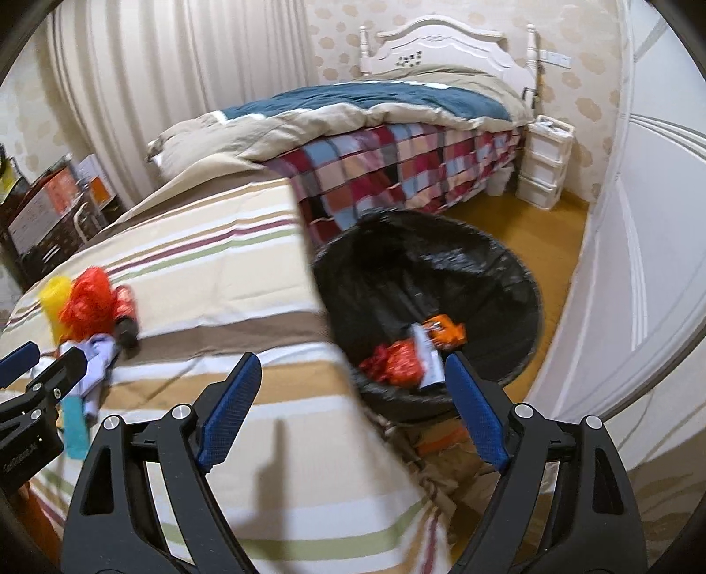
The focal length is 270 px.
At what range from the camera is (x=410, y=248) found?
0.38 meters

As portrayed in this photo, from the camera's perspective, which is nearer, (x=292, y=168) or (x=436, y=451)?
(x=292, y=168)

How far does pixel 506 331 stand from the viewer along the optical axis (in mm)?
270

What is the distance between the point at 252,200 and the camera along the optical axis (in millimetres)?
306

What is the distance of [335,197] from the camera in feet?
1.93

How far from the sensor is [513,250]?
115.3 centimetres

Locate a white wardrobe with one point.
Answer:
(640, 287)

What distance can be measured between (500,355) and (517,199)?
165.4 centimetres

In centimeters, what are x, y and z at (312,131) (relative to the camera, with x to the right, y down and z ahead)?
(-8.6, -31.5, 49.1)

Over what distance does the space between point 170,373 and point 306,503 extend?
12.1 cm

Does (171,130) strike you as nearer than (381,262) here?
No

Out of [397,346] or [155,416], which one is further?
[397,346]

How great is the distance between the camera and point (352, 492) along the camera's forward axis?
0.322 ft

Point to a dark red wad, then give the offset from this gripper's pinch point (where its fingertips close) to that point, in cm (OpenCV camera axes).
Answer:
(395,362), offset (5.1, 6.0, 19.9)

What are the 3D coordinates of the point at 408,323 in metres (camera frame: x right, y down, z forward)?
(0.079, 0.055, 0.385)

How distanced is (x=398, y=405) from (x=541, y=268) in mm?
1209

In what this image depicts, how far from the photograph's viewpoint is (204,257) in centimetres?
23.3

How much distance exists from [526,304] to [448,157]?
2.500 ft

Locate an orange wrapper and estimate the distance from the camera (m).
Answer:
(444, 331), 0.324 m

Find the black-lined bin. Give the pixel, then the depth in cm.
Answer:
(508,265), 30.2 cm

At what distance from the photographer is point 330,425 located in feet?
0.40

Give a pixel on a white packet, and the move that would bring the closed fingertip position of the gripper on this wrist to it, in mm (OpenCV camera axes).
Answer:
(426,353), offset (91, 50, 200)
